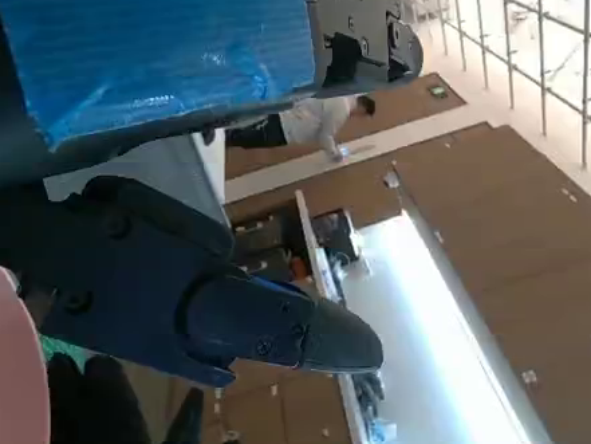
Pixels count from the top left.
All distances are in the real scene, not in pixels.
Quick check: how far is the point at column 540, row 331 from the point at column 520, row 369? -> 0.22 m.
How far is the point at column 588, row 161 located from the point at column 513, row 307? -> 1.54 m.
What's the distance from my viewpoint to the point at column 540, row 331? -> 2.33 m.
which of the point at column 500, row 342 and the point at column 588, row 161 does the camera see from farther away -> The point at column 588, row 161.
